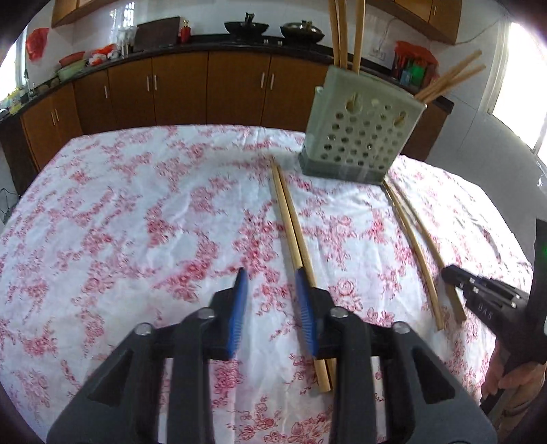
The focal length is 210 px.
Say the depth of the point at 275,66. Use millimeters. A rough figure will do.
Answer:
1026 mm
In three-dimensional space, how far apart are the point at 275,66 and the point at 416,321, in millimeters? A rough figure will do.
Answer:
1373 mm
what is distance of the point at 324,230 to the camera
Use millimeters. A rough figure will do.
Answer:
207 mm
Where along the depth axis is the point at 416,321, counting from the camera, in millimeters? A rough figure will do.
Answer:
149 mm
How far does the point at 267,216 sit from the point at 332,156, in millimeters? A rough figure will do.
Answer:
118 mm
